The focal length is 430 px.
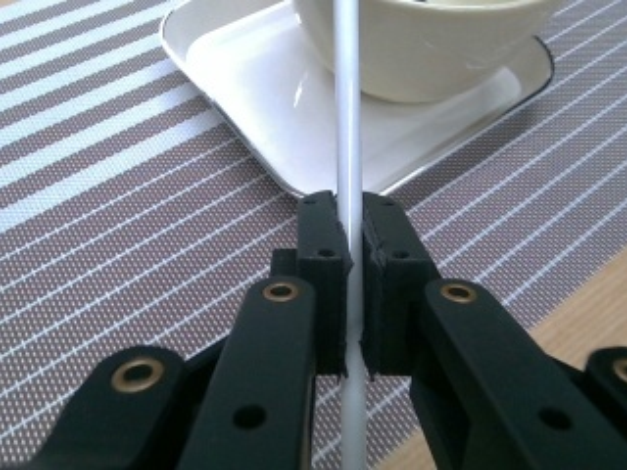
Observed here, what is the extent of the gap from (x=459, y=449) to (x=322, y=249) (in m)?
0.042

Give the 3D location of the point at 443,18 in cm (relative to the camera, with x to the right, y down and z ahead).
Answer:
(4.2, -6.9, 13.5)

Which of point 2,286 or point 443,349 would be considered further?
point 2,286

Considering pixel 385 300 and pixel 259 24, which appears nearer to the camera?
pixel 385 300

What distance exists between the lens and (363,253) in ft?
0.312

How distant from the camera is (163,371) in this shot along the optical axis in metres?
0.061

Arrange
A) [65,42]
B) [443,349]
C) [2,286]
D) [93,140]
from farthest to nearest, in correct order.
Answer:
1. [65,42]
2. [93,140]
3. [2,286]
4. [443,349]

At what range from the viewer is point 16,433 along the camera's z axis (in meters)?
0.134

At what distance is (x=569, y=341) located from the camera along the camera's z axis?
0.495 feet

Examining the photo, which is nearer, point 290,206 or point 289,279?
point 289,279

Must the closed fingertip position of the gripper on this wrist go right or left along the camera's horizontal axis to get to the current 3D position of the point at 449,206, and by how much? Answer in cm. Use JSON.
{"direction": "right", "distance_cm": 4.6}

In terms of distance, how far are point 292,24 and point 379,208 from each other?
16.8 cm

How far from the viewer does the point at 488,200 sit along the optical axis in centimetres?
17.9

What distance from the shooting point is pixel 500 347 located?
0.062 m

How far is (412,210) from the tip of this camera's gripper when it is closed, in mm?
72

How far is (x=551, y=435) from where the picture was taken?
1.85 inches

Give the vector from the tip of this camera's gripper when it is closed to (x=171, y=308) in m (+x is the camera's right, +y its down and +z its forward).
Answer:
(-0.063, 0.020, 0.042)

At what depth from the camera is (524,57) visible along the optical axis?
0.204 metres

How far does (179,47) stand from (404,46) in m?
0.120

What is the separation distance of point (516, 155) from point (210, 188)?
13.7cm

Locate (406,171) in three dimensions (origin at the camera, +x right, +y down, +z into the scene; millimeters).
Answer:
(40, -27, 183)

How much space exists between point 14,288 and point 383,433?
143 millimetres

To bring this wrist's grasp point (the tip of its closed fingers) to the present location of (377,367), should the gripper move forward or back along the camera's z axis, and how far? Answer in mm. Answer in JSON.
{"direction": "back", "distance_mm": 25}

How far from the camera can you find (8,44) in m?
0.224

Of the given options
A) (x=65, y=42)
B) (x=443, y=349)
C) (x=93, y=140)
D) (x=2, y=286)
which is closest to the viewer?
(x=443, y=349)

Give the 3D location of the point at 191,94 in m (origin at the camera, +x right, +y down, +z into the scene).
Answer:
(-0.060, -0.068, 0.207)

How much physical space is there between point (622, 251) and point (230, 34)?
0.211 metres
